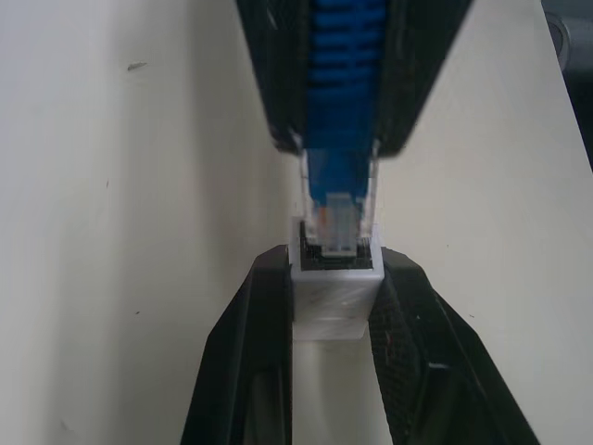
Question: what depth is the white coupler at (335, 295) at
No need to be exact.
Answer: 8 centimetres

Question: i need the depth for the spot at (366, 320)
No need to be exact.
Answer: 9 centimetres

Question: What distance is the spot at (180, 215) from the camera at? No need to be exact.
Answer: 12 centimetres

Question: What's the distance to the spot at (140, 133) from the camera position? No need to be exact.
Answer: 13 centimetres

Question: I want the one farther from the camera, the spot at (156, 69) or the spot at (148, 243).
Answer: the spot at (156, 69)

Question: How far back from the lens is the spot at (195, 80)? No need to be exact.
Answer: 14 centimetres

